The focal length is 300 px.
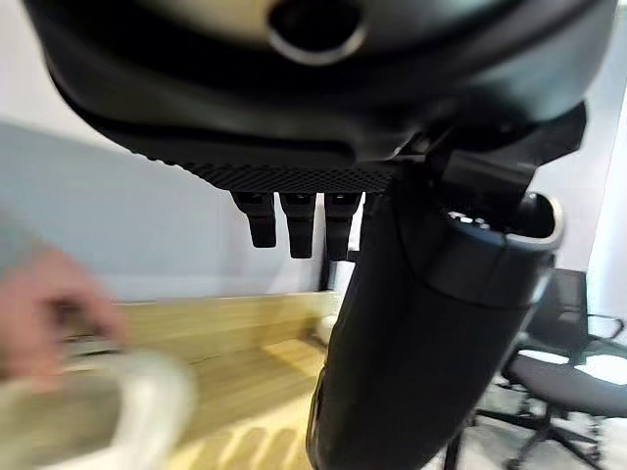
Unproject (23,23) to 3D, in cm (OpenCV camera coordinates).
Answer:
(-25.7, -18.9, 23.8)

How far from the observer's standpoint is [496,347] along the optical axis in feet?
0.20

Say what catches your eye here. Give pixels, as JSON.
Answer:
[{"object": "cream slipper", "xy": [93, 410]}]

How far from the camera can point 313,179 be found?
0.267 feet

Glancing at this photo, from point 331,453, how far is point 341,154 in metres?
0.07

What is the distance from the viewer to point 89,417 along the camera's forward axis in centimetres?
18.0

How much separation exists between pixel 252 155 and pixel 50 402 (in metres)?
0.22

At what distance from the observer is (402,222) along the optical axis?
0.06 metres

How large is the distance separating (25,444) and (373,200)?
23.4 centimetres

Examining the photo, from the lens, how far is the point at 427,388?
6.4cm

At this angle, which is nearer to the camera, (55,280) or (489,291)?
(489,291)

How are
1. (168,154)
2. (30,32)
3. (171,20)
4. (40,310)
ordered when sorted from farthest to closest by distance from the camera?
1. (30,32)
2. (40,310)
3. (168,154)
4. (171,20)

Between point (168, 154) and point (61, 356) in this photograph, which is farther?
point (61, 356)

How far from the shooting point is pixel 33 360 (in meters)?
0.17

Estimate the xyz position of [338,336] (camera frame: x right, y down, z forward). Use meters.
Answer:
(0.003, 0.023, 0.075)

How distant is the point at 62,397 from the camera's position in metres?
0.18

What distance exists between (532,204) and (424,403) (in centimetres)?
4.8

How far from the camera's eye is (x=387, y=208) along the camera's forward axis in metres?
0.06
